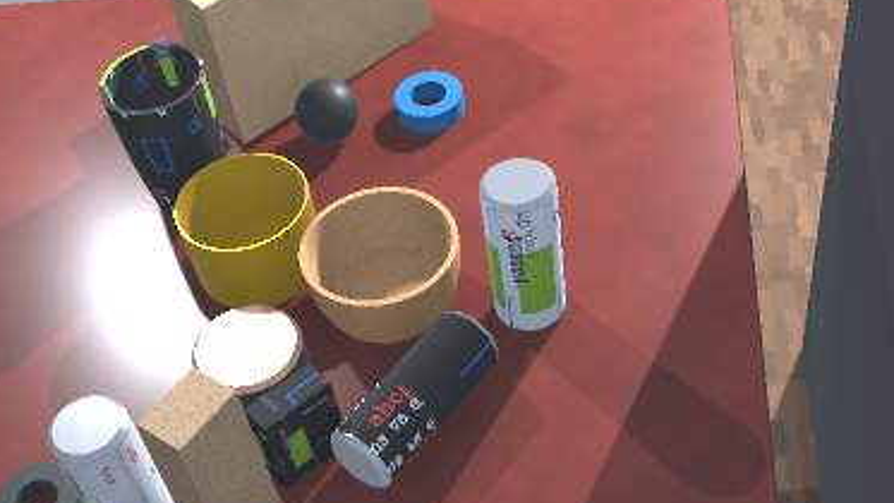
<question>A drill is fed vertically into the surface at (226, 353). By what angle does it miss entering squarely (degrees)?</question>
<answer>Roughly 0°</answer>
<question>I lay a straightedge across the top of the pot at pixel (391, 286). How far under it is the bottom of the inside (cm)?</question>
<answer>Roughly 5.3 cm</answer>
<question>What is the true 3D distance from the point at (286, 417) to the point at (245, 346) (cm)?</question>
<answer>Roughly 11.2 cm</answer>
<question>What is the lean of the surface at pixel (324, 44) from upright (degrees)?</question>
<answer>Roughly 0°</answer>
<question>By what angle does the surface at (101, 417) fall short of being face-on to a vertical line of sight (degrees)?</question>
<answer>Roughly 0°</answer>
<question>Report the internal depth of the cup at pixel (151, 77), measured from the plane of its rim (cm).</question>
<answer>Roughly 12.0 cm</answer>
